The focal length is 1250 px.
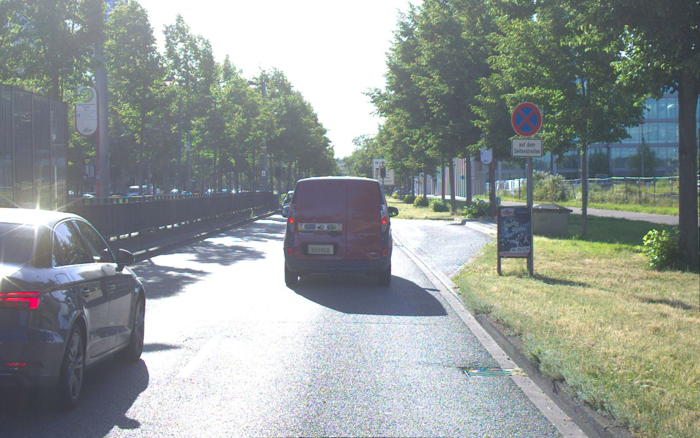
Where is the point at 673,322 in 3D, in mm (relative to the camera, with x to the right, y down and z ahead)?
(3439, 1129, 13205)

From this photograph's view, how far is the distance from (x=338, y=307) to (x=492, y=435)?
8356 millimetres

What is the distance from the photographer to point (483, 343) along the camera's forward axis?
13.0 meters

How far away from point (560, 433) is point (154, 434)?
2.65 meters

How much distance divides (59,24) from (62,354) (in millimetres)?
15348

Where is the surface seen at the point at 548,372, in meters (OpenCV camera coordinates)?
(1.65, 1.29, 10.26)

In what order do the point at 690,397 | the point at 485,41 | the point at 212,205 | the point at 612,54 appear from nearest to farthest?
the point at 690,397, the point at 612,54, the point at 212,205, the point at 485,41

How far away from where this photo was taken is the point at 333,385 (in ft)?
33.6

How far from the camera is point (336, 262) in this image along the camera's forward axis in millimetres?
19317

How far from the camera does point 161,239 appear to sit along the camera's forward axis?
3131 centimetres

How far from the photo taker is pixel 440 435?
8134 mm

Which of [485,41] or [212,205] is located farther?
[485,41]

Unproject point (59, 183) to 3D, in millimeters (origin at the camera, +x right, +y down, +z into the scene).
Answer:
(-4966, -536, 21517)

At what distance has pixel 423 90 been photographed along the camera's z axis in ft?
206

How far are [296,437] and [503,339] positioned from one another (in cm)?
582

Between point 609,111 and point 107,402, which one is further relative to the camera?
point 609,111

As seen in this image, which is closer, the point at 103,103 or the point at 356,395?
the point at 356,395

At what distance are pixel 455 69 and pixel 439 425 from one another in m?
44.1

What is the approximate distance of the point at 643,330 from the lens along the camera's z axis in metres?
12.5

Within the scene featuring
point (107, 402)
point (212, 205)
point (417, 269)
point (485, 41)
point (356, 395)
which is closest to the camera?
point (107, 402)

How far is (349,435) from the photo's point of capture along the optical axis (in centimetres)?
810

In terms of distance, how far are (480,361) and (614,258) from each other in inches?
582

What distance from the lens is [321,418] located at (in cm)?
868
